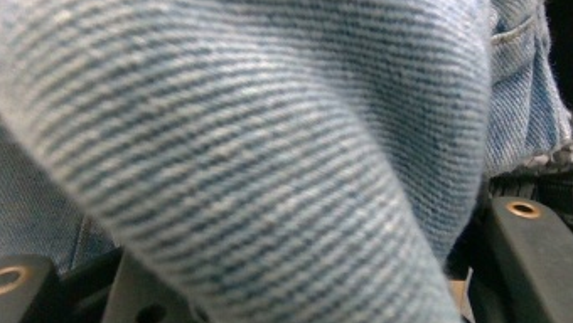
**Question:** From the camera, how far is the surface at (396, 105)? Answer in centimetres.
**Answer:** 6.2 centimetres

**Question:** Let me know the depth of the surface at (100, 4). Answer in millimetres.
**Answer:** 44 millimetres

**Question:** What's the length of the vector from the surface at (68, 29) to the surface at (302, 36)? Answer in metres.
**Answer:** 0.031 metres

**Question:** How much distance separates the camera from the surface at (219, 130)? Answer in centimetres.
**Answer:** 4.6 centimetres

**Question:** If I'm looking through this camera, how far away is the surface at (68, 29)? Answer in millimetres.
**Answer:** 45 millimetres

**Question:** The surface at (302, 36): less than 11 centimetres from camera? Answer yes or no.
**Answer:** yes

